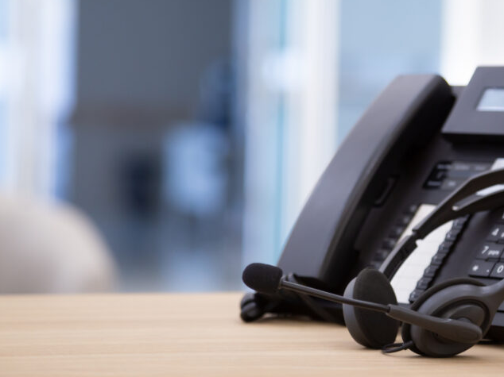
1. Of the headset microphone near (399,313) and the black desk phone near (463,149), which sits deeper in the scene?
the black desk phone
2. Quick one: depth of the black headset near (450,298)?
0.624 m
3. Distance of the headset microphone near (399,313) relative to the black desk phone near (463,149)?
0.174 m
